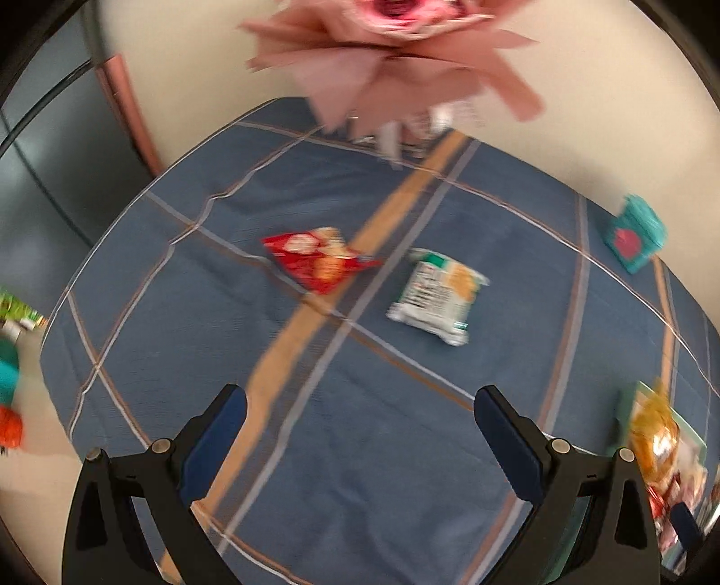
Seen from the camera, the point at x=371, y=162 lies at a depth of 13.0 in.
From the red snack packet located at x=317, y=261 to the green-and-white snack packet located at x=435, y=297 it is 3.8 in.
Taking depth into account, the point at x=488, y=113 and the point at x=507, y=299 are 12.8 in apart.
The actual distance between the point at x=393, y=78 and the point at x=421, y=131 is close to 2.5 in.
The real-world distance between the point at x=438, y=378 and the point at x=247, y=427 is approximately 6.2 in.
